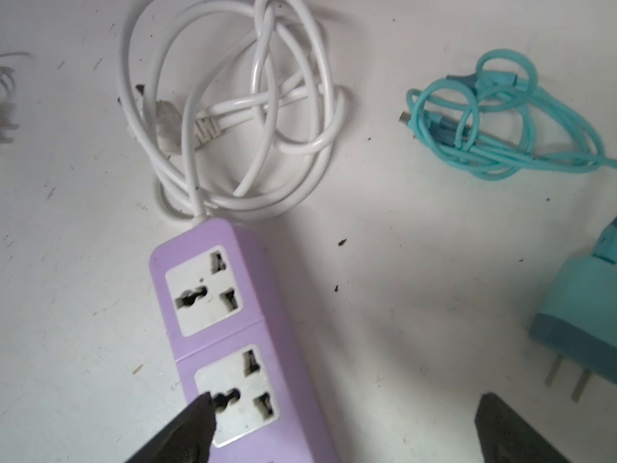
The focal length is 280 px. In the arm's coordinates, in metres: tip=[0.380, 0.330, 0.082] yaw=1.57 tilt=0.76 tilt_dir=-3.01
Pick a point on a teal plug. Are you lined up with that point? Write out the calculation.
Teal plug: at (600, 330)
Where the gripper would land, going straight down: (363, 380)
Gap right in the picture ≈ 0.109 m
Gap up in the picture ≈ 0.025 m
Picture right, in the arm's axes = (cos(yaw), sin(yaw)) = (cos(1.57), sin(1.57)) = (0.001, 1.000)
Picture up, in the arm's axes = (-sin(yaw), cos(yaw)) = (-1.000, 0.001)
Move = gap right × picture right + gap up × picture up = 0.109 × (0.001, 1.000) + 0.025 × (-1.000, 0.001) = (-0.025, 0.109) m
Target = tip + move = (0.380, 0.330) + (-0.025, 0.109) = (0.355, 0.439) m
Distance to move = √((-0.025)² + 0.109²) = 0.112 m
Lined up (within 0.02 m)? 0.112 ≥ 0.02, so no
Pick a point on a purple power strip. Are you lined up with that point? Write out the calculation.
Purple power strip: at (230, 347)
Where the gripper would land, going straight down: (363, 380)
Gap right in the picture ≈ -0.061 m
Gap up in the picture ≈ 0.016 m
Picture right, in the arm's axes = (cos(yaw), sin(yaw)) = (cos(1.57), sin(1.57)) = (0.001, 1.000)
Picture up, in the arm's axes = (-sin(yaw), cos(yaw)) = (-1.000, 0.001)
Move = gap right × picture right + gap up × picture up = -0.061 × (0.001, 1.000) + 0.016 × (-1.000, 0.001) = (-0.016, -0.061) m
Target = tip + move = (0.380, 0.330) + (-0.016, -0.061) = (0.364, 0.269) m
Distance to move = √((-0.016)² + (-0.061)²) = 0.063 m
Lined up (within 0.02 m)? 0.063 ≥ 0.02, so no
